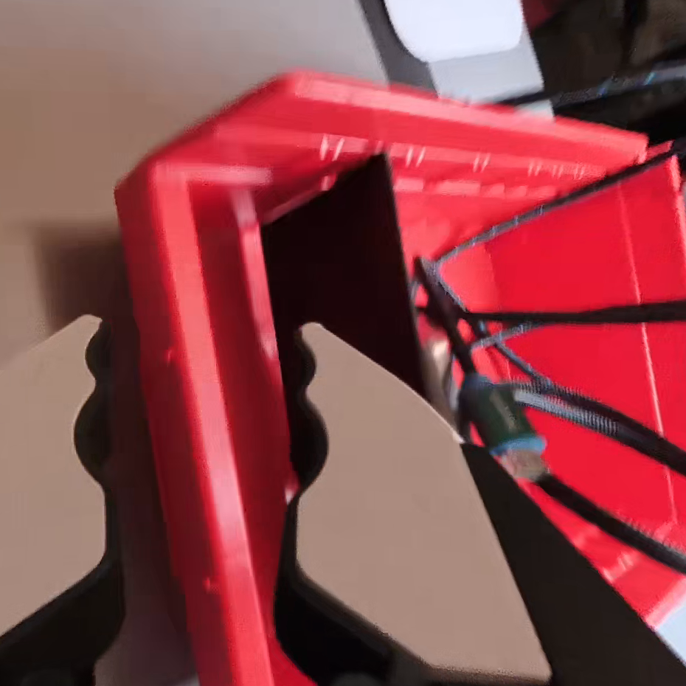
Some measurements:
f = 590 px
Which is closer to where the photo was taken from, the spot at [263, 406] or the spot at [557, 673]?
the spot at [557, 673]
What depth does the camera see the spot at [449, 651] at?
6.7 centimetres
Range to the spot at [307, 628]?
7.2 centimetres
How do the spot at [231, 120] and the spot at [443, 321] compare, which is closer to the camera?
the spot at [231, 120]
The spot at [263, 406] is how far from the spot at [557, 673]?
19.0 centimetres
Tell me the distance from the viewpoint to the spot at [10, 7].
20.6 centimetres
